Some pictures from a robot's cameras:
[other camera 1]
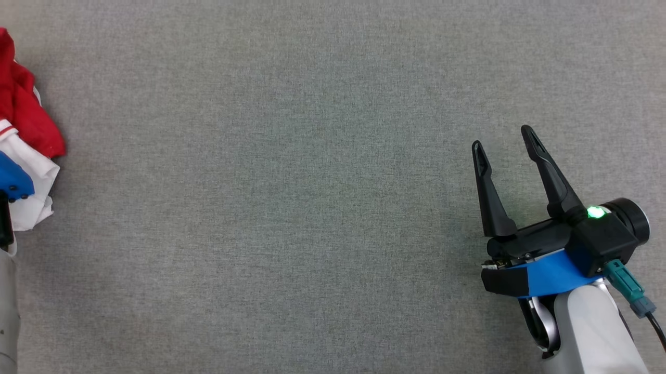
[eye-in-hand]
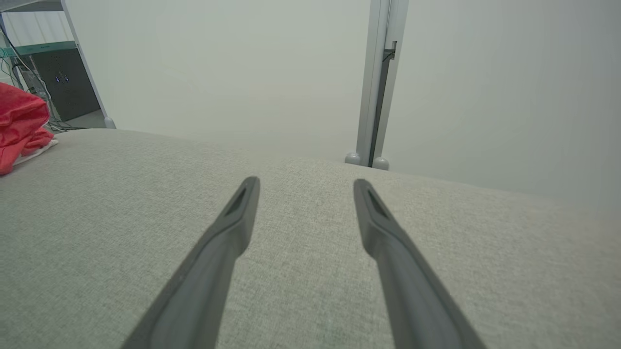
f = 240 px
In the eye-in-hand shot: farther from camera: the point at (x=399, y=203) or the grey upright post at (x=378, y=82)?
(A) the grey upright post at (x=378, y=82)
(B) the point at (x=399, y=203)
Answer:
(A)
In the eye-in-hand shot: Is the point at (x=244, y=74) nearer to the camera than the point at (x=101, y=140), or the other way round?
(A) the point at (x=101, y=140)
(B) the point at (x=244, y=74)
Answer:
(A)
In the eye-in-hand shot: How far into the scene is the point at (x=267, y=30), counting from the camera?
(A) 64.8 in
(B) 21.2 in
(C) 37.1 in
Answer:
(B)
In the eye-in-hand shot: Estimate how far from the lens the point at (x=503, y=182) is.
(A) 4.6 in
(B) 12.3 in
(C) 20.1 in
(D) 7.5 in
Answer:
(C)
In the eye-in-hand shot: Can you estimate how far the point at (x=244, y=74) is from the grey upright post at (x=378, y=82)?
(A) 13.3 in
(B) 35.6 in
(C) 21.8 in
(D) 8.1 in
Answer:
(A)
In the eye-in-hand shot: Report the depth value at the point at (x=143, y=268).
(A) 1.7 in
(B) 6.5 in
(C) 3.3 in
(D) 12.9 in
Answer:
(B)
